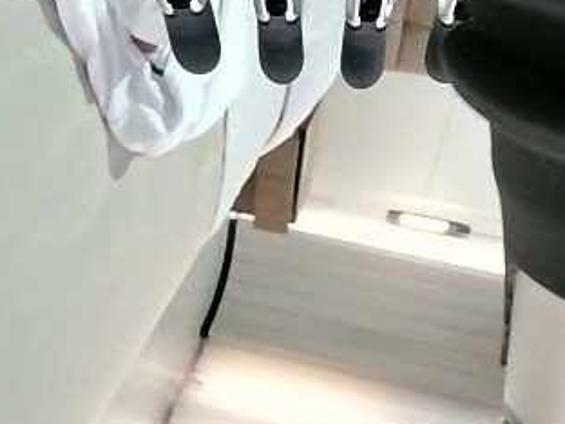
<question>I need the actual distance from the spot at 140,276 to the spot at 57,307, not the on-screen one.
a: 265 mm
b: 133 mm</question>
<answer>b</answer>
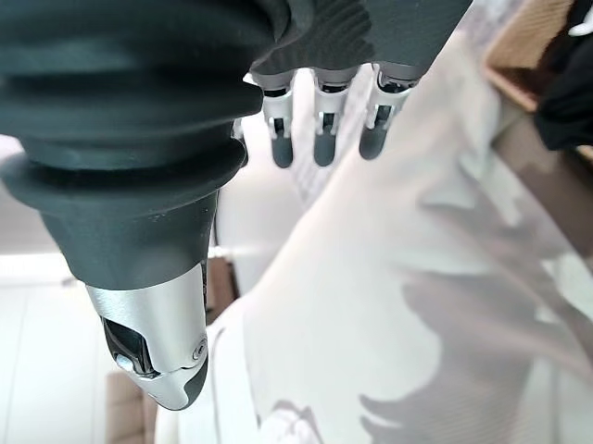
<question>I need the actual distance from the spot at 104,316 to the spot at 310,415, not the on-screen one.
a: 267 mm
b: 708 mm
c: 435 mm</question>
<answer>c</answer>
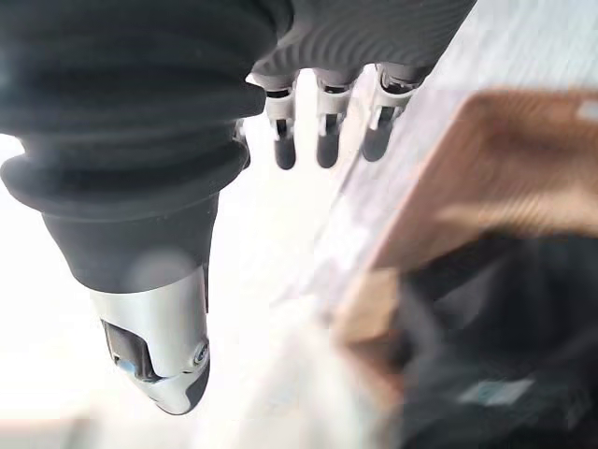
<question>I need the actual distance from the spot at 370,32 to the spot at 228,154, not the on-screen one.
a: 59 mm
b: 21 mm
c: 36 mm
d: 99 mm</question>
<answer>a</answer>
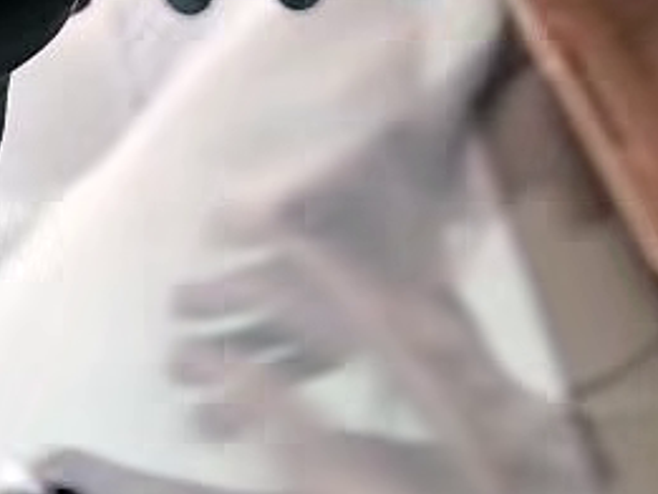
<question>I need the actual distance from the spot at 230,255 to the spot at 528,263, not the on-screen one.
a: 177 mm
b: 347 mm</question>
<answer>a</answer>
